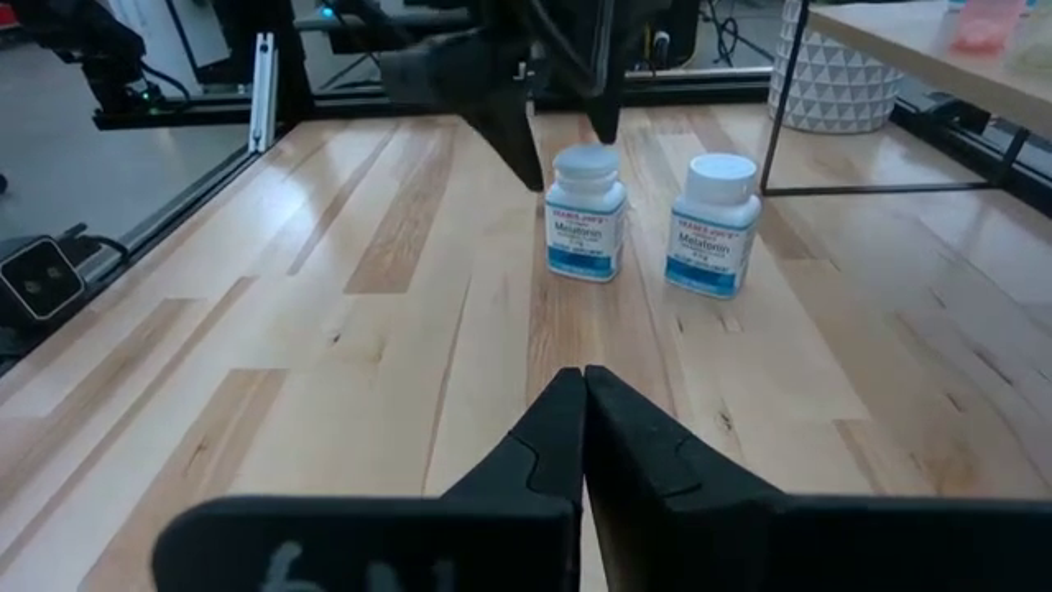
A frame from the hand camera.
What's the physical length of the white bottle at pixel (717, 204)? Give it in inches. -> Maybe 3.4 in.
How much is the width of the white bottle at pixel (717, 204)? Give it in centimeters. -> Looks like 4.9 cm.
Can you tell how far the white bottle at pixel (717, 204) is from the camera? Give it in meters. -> Depth: 0.317 m.
